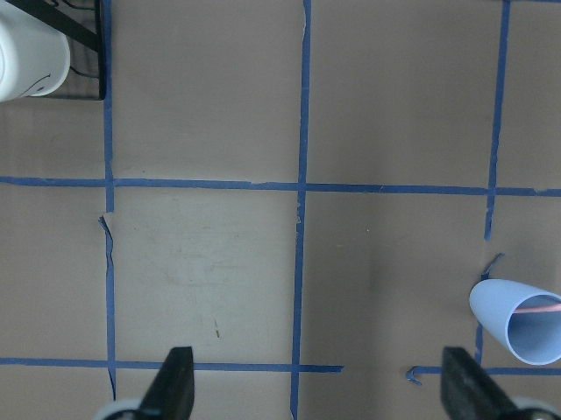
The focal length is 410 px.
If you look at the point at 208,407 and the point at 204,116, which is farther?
the point at 208,407

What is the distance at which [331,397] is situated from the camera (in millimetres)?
541

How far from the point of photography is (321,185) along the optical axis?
51.2cm

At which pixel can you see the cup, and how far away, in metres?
(519, 321), 0.499 metres

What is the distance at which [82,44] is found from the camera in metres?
0.446

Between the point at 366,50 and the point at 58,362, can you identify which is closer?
the point at 366,50

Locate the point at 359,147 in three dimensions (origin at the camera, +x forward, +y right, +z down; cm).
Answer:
(50.8, 9.6, -8.1)

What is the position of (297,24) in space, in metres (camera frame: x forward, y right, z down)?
(0.492, 0.018, -0.228)

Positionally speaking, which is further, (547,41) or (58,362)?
(58,362)

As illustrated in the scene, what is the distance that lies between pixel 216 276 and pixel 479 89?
404mm

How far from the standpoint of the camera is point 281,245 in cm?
52.0

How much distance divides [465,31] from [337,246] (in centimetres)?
30.8

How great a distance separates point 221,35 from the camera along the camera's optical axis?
1.615ft

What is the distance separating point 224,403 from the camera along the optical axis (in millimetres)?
540

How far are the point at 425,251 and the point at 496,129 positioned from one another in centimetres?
17.7

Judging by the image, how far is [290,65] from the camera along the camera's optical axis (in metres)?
0.497

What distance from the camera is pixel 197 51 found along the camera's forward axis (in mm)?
494

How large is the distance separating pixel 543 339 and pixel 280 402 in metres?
0.329
